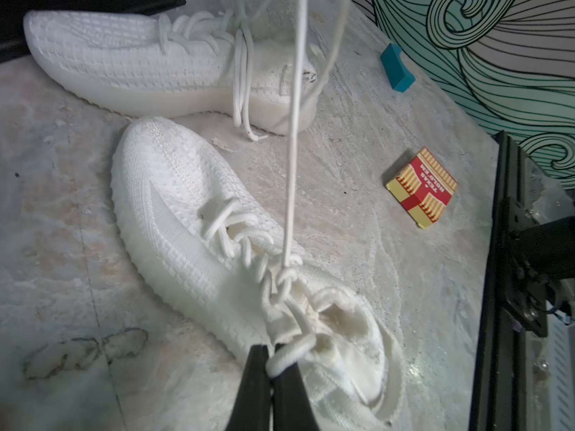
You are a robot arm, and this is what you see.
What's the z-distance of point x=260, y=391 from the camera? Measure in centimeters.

Relative to the camera, point x=260, y=391 sits at a depth of 6.9 cm.

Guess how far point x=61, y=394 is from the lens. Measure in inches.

The distance from the camera to point x=61, y=394 is 4.7 in.

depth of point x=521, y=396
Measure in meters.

From the lens, point x=521, y=396 is about 0.261 m away.

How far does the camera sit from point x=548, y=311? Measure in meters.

Point x=548, y=311 appears at a camera distance of 0.326 m.

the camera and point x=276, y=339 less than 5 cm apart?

No

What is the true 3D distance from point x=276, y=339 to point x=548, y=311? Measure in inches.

Point x=548, y=311 lies at a distance from point x=276, y=339 of about 15.7 in.

